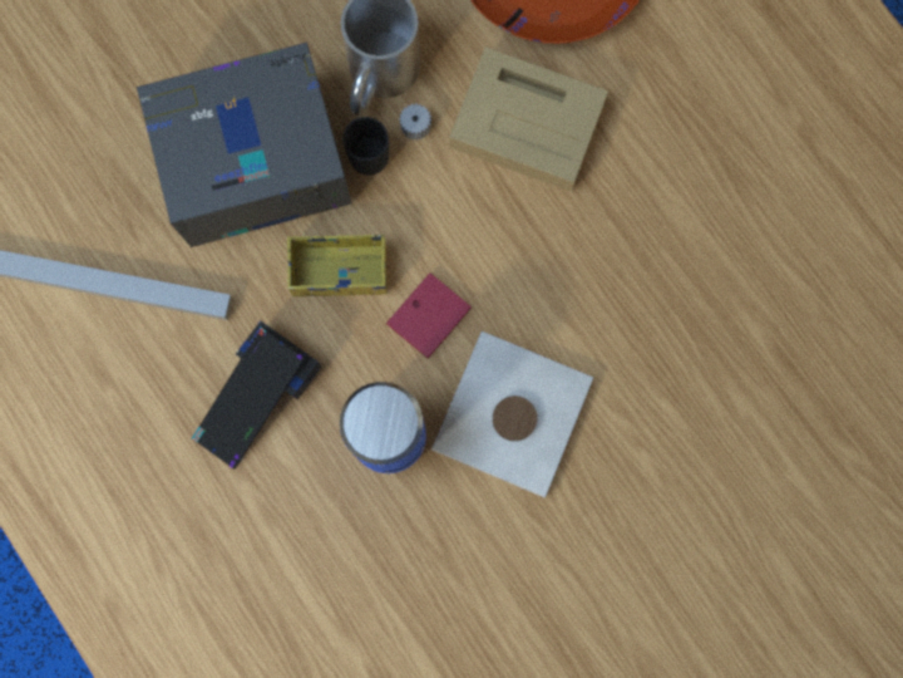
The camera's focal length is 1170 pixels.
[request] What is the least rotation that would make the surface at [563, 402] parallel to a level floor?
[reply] 0 deg
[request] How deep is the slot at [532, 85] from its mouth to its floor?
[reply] 0.017 meters
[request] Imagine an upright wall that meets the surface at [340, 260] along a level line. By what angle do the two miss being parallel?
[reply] 90 deg
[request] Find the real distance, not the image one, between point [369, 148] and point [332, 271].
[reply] 0.121 meters
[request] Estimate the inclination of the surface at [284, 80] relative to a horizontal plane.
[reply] 0 deg
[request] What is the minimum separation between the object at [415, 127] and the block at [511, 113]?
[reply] 0.022 meters
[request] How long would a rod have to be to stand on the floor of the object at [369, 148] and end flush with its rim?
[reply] 0.046 meters
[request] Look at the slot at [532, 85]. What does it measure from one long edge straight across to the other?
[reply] 0.012 meters
